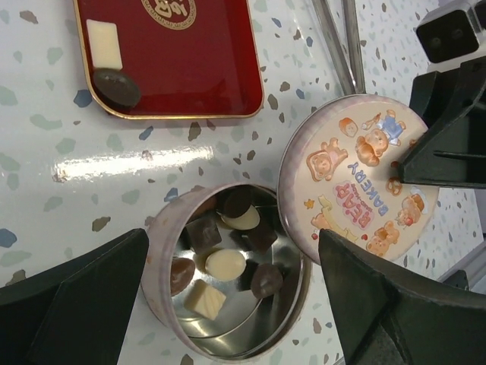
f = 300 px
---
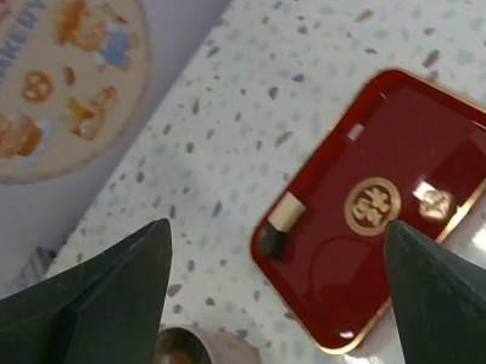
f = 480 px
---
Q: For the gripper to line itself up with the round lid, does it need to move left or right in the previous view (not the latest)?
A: Right
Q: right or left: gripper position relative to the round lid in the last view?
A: Right
